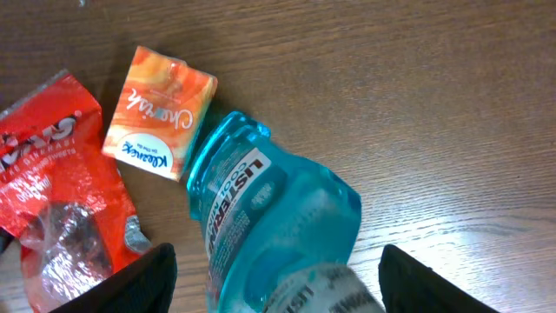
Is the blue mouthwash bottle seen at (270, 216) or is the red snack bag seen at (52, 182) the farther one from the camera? Looks like the red snack bag.
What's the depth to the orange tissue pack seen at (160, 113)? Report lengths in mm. It's roughly 187 mm from the lens.
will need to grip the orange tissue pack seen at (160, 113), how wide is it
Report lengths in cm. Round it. Roughly 5 cm.
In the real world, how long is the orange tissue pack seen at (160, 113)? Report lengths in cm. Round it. Probably 8 cm.
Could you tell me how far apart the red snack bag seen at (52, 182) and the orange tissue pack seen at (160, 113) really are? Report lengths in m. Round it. Just about 0.08 m.
